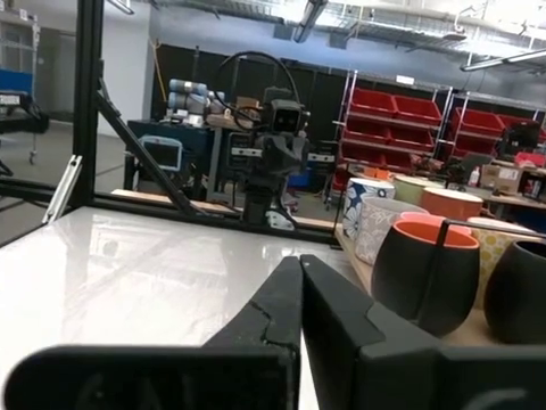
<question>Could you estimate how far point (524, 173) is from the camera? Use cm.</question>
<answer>353 cm</answer>
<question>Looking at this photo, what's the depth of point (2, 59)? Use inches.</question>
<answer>140 in</answer>
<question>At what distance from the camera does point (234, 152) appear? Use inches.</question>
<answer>23 in</answer>
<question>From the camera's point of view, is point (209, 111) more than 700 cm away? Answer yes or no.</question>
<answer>no</answer>
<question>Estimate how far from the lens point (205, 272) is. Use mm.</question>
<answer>541 mm</answer>
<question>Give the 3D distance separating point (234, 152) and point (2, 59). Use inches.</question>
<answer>166 in</answer>
